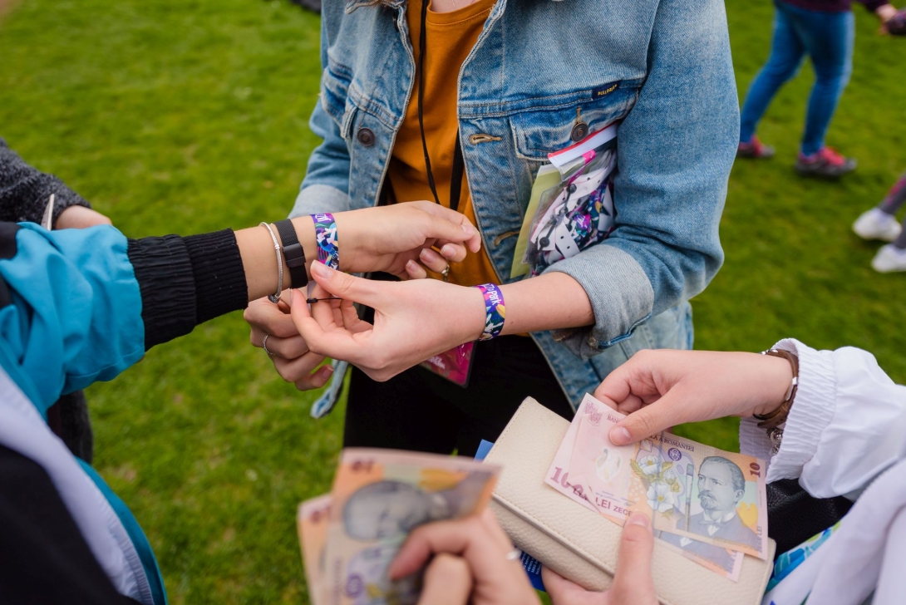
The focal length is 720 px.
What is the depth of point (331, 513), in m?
0.27
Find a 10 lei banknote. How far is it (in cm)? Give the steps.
Pixel: (665, 487)
Edge pixels: (562, 442), (765, 533)
Size in the image = √((765 - 562)² + (533 - 442)²) = 222 px
Physical size ≈ 12.8 cm
Distance = focal length × physical size / size in the image = 720 × 12.8 / 222 = 41.5 cm
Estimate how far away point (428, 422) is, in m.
0.62
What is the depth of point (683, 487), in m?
0.41
